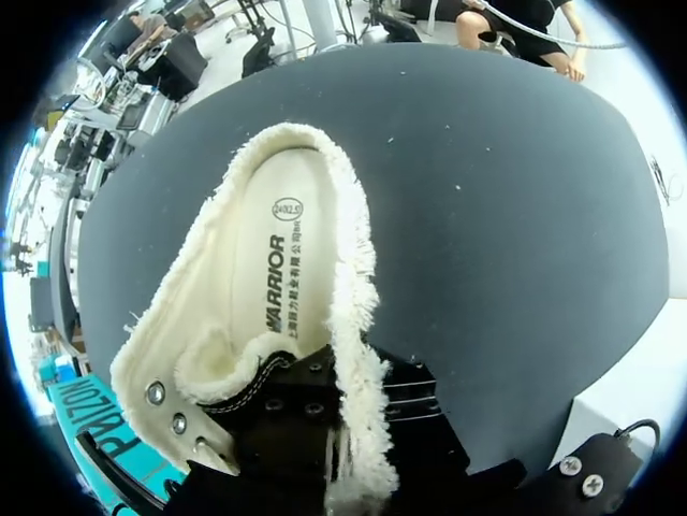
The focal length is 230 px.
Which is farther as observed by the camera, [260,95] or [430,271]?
[260,95]

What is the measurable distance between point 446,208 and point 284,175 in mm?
94

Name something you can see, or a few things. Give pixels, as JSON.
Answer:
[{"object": "fleecy side wall", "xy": [353, 321]}, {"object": "insole", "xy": [268, 274]}]

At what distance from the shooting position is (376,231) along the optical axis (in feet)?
0.42

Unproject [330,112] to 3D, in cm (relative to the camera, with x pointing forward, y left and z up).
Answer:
(13.8, 1.4, 11.0)

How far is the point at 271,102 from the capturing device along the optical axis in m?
0.14

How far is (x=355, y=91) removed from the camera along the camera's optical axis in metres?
0.14

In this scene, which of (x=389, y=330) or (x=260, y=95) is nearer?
(x=389, y=330)

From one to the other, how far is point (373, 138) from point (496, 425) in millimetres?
229

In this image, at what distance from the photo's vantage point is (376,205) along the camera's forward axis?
130 millimetres

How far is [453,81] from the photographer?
0.13m

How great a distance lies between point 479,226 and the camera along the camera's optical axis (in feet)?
0.41

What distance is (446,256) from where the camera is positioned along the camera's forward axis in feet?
0.41

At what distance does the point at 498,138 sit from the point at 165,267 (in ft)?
0.93

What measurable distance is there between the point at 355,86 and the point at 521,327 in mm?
214

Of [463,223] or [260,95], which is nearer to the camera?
[463,223]

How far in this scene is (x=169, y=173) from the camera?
15.0 cm

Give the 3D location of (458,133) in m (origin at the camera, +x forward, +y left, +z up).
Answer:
(0.129, -0.078, 0.093)
